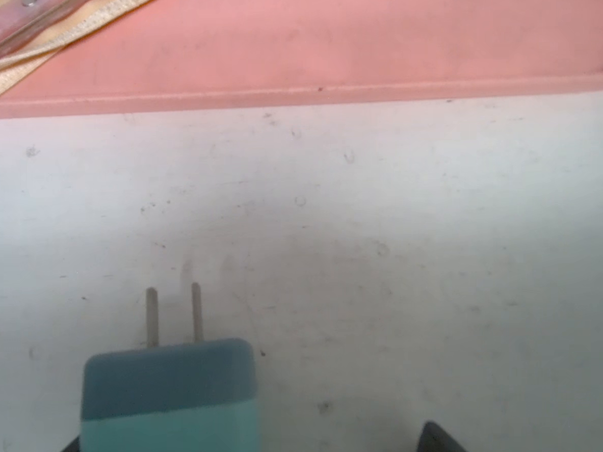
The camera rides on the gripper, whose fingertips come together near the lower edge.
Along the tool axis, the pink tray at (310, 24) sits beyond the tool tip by 9.9 cm.
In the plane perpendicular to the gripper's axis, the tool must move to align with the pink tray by 1.9 cm to the right and 10.1 cm up.
